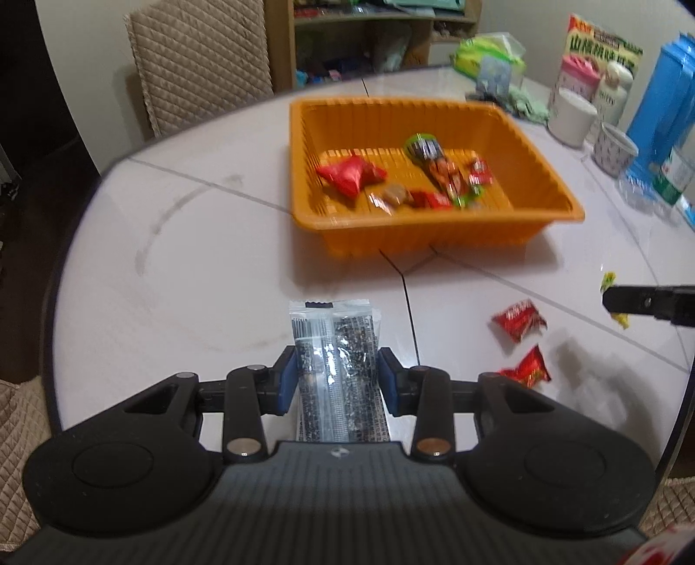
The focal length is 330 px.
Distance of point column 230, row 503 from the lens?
About 1.7 inches
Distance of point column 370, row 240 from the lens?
About 10.9 inches
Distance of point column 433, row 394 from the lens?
About 3.3 inches
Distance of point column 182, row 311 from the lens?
About 10.2 inches
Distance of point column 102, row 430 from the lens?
About 2.1 inches
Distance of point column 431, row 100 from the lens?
About 13.8 inches
